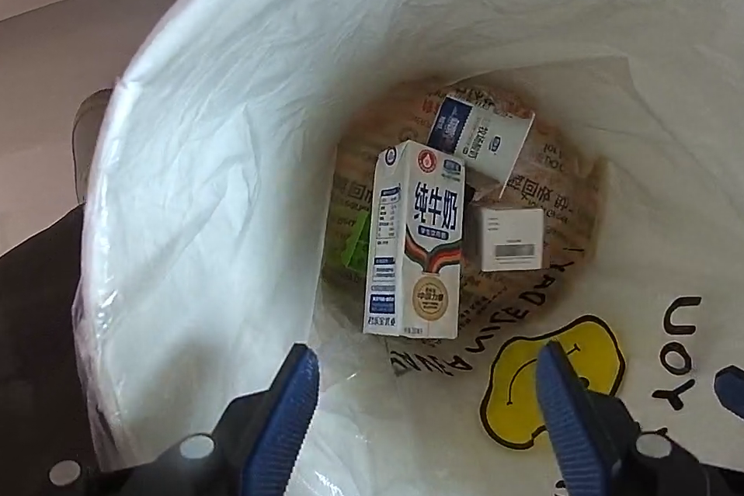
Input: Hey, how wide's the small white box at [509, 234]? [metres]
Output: 0.046 metres
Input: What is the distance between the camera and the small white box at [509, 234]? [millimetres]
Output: 321 millimetres
